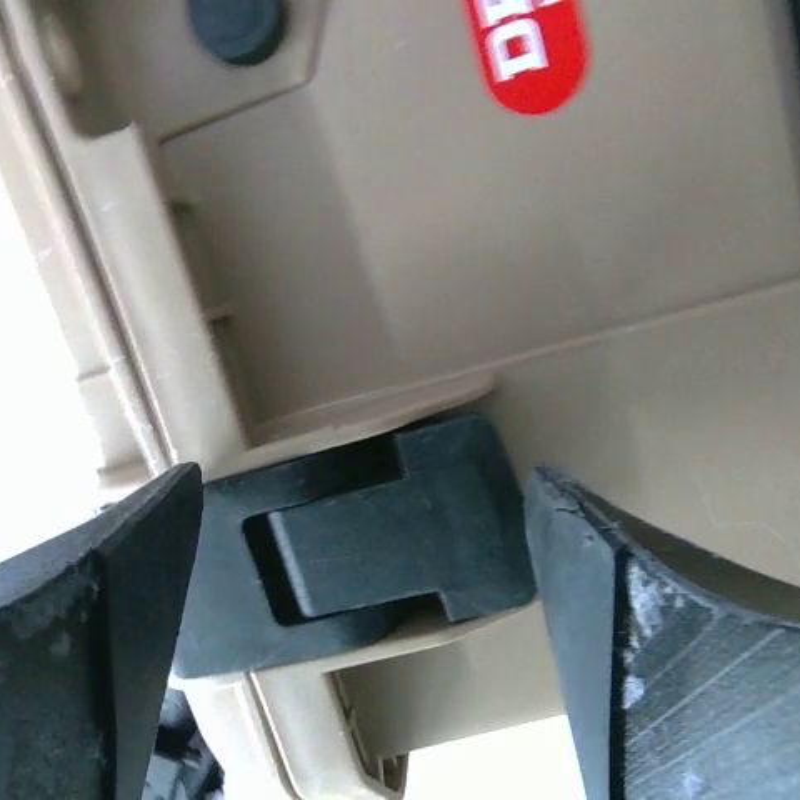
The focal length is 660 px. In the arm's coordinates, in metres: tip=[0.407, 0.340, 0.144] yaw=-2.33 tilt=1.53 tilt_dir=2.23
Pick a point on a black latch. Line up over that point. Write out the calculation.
Black latch: pixel (372, 542)
Where the gripper would land: (412, 468)
Offset right in the picture ≈ 0.015 m (as if seen from straight overhead; perspective puts the point's pixel left of the landing spot)
Offset up in the picture ≈ 0.007 m (as if seen from straight overhead; perspective puts the point's pixel below the landing spot)
Picture right, in the arm's axes = (cos(yaw), sin(yaw)) = (cos(-2.33), sin(-2.33)) = (-0.688, -0.725)
Picture up, in the arm's axes = (-sin(yaw), cos(yaw)) = (0.725, -0.688)
Move = offset right × picture right + offset up × picture up = 0.015 × (-0.688, -0.725) + 0.007 × (0.725, -0.688) = (-0.005, -0.016) m
Target = tip + move = (0.407, 0.340) + (-0.005, -0.016) = (0.402, 0.324) m
Distance to move = √((-0.005)² + (-0.016)²) = 0.017 m
Lined up to begin with (within 0.02 m)? 0.017 < 0.02, so yes
